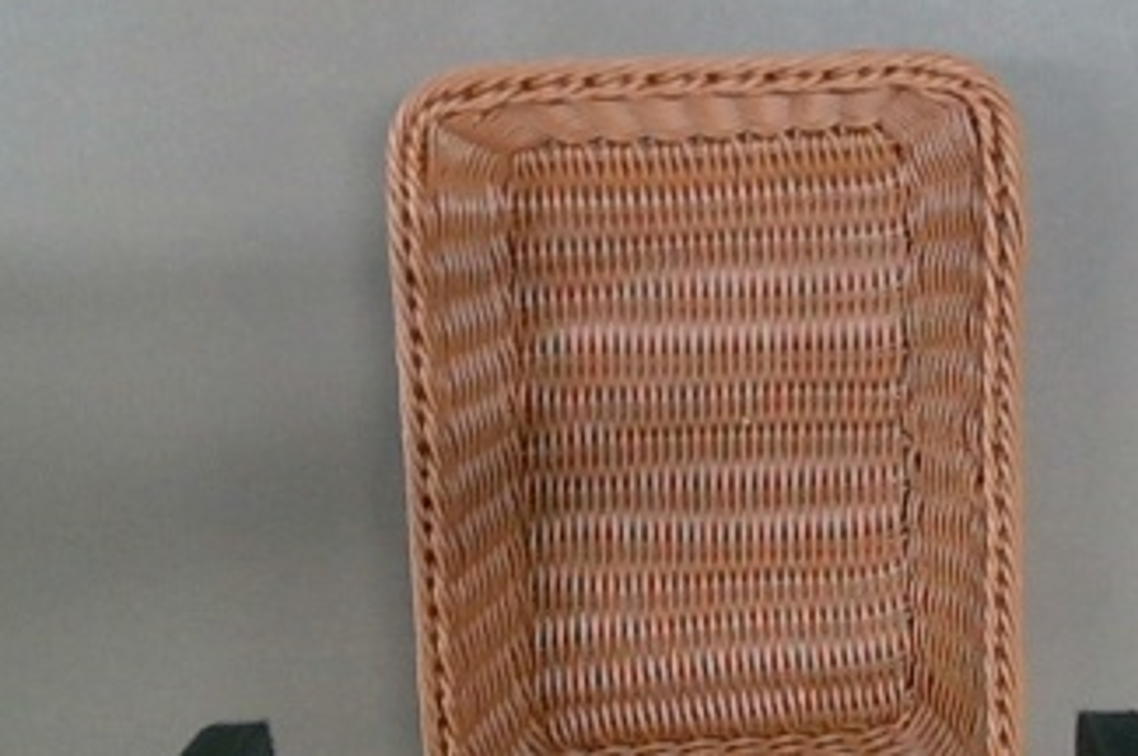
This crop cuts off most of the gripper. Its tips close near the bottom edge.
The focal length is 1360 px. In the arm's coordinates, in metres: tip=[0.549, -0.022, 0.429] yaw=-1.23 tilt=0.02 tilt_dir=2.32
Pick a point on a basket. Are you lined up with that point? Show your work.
Basket: pixel (709, 292)
Going straight down, the gripper lands at: (753, 266)
Offset right in the image ≈ -0.019 m
Offset up in the image ≈ -0.010 m
Image right, in the arm's axes = (cos(yaw), sin(yaw)) = (cos(-1.23), sin(-1.23)) = (0.334, -0.942)
Image up, in the arm's axes = (-sin(yaw), cos(yaw)) = (0.942, 0.334)
Move = offset right × image right + offset up × image up = -0.019 × (0.334, -0.942) + (-0.010) × (0.942, 0.334) = (-0.016, 0.015) m
Goal = tip + move = (0.549, -0.022) + (-0.016, 0.015) = (0.533, -0.007) m
Distance to move = √((-0.016)² + 0.015²) = 0.022 m
Lined up (within 0.02 m)? 0.022 ≥ 0.02, so no
